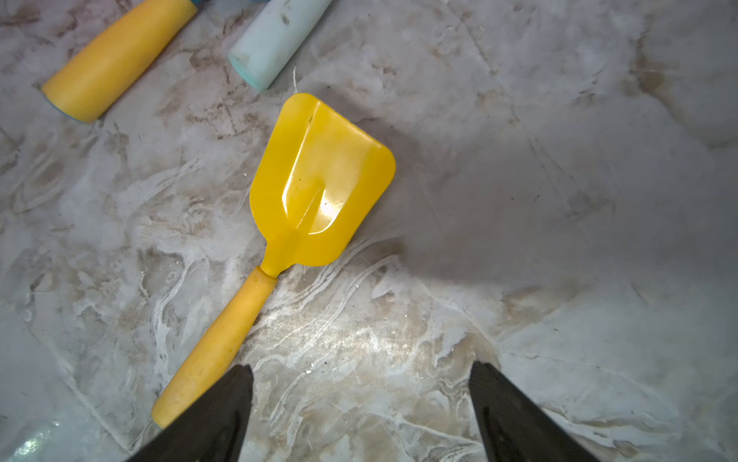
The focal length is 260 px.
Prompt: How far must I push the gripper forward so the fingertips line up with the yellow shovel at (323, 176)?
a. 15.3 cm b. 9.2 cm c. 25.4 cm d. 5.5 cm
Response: b. 9.2 cm

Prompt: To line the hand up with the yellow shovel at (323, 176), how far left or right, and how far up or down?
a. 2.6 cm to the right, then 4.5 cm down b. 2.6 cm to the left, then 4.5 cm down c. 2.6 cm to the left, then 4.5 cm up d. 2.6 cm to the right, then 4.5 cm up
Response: c. 2.6 cm to the left, then 4.5 cm up

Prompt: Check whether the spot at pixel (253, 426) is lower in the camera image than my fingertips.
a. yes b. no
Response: a. yes

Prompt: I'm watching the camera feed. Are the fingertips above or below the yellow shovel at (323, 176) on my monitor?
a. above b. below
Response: b. below

